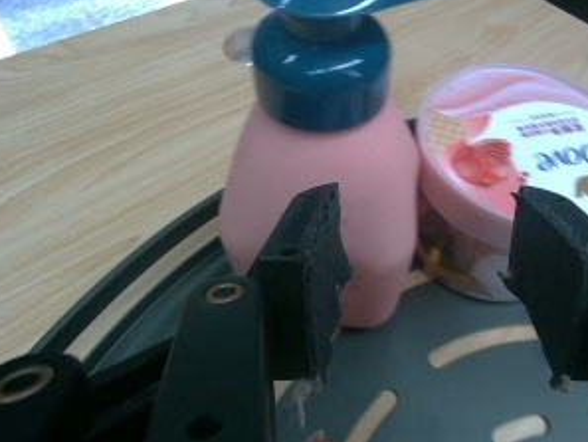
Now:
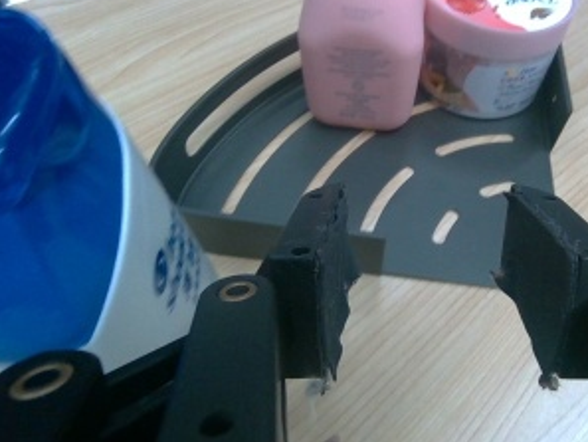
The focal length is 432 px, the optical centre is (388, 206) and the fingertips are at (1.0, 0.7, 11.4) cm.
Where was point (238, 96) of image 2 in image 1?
[141, 282]
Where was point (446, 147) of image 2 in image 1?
[443, 352]
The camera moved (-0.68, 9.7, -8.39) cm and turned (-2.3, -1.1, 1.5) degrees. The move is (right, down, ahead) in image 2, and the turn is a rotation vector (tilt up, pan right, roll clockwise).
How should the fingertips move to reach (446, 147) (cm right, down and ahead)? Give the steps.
Match in image 1: (443, 352)
Lens distortion: small
With the camera's turn undone = (443, 352) rotated by (2.3, 1.1, -1.5) degrees = (454, 332)
Parallax in y = 332 - 147 = 185 px
Pixels from centre = 332 - 206 = 126 px
Depth = (focal length · move down - pixels from centre · move ahead) / parallax = (432 · 9.7 - 126 · (-8.39)) / 185 = (4190.4 - (-1057.14)) / 185 = 5247.54 / 185 = 28.4 cm
Right of the camera = (x - centre x) · depth / focal length = (446 - 388) · 28.4 / 432 = 3.8 cm
Down from the camera = (y - centre y) · depth / focal length = (147 - 206) · 28.4 / 432 = -3.9 cm
Offset = (right, down, depth) - fingertips = (3.8, -3.9, 28.4) - (1.0, 0.7, 11.4) = (2.8, -4.6, 17.0) cm
Is that point where the fingertips would close? no
